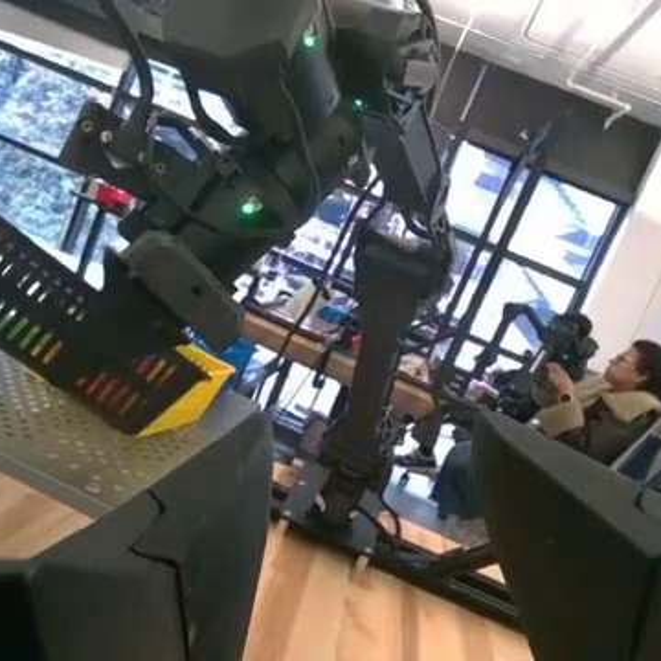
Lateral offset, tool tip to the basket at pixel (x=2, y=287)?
Estimate: 172 millimetres to the left.
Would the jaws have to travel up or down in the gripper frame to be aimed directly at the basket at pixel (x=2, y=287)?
Move down.
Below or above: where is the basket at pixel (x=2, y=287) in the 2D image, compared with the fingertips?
In the 2D image, the basket at pixel (x=2, y=287) is above the fingertips.
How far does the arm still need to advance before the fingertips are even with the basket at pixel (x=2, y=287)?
187 millimetres more.
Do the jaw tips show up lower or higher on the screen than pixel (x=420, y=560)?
The jaw tips are higher in the picture.
